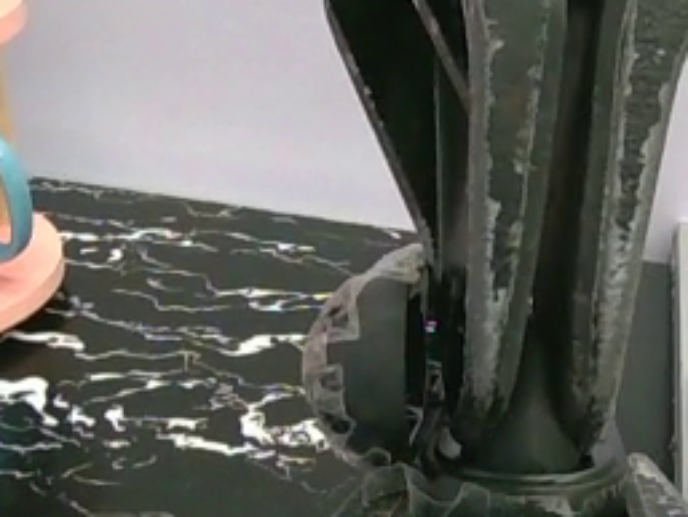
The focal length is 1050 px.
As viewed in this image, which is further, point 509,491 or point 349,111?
point 349,111

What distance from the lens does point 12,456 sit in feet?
1.956

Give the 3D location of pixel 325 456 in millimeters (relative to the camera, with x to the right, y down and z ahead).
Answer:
(-10, 113, 597)

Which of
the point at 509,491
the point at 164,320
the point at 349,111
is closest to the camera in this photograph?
the point at 509,491

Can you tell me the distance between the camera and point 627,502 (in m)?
0.115

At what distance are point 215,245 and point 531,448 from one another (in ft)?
2.311

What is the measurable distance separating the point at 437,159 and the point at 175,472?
479 millimetres

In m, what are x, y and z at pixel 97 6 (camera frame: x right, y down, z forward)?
(-0.186, -0.193, 0.872)

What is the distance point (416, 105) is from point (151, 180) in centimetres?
80.8

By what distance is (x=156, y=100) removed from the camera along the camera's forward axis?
0.897m

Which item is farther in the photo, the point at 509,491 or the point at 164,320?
the point at 164,320

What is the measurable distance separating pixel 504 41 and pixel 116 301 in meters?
0.655

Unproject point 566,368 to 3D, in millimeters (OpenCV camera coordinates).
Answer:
(24, 12, 111)

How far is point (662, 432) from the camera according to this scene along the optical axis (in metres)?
0.619

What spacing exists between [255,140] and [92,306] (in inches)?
8.92

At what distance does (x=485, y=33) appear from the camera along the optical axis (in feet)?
0.345

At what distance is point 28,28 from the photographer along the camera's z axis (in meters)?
0.897

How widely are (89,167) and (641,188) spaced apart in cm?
87.2

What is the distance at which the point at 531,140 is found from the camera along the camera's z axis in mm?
106

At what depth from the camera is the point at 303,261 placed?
2.574 ft

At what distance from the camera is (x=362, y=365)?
11.8 cm

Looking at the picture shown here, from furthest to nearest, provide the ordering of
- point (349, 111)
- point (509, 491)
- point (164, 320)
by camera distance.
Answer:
1. point (349, 111)
2. point (164, 320)
3. point (509, 491)
